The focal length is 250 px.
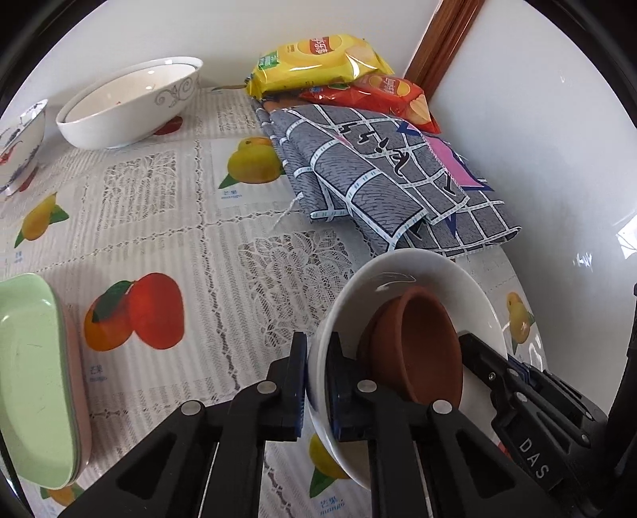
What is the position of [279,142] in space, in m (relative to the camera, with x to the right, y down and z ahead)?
(-0.032, -0.124, 0.199)

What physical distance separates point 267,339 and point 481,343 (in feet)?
0.435

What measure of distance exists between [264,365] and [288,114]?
206 mm

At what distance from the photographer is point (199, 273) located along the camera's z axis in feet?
0.503

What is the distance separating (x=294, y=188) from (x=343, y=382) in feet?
0.543

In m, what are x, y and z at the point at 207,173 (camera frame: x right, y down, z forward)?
(-0.096, -0.093, 0.191)

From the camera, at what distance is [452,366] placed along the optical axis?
0.116m

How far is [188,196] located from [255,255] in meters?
0.082

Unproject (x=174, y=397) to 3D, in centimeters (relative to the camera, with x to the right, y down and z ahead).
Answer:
(-8.3, 7.1, 11.6)

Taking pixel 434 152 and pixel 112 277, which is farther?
pixel 434 152

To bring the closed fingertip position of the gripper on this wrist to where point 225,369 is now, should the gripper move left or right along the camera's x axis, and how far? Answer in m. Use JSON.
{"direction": "left", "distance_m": 0.053}

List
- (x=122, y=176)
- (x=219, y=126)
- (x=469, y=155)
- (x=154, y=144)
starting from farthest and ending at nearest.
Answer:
(x=469, y=155), (x=219, y=126), (x=154, y=144), (x=122, y=176)

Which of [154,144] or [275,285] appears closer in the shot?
[275,285]

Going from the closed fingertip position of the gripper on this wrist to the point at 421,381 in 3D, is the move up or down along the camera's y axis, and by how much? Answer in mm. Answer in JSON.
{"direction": "down", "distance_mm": 22}

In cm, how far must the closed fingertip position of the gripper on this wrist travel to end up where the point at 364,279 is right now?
4.6

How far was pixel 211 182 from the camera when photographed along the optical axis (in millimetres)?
188

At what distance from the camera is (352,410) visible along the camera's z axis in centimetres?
6.9

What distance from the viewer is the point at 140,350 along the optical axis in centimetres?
12.1

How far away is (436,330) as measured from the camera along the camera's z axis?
12.1cm

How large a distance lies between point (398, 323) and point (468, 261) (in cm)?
19.0

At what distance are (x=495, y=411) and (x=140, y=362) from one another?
0.702 ft

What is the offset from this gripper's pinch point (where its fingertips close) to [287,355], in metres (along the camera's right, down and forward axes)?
(-0.016, 0.014, 0.016)

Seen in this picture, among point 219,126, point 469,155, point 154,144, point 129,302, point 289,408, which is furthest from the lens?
point 469,155

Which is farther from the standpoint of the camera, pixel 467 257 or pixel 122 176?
pixel 467 257

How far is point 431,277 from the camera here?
127 mm

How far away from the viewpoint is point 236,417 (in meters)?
0.060

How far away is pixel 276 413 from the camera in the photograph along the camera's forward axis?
0.223 ft
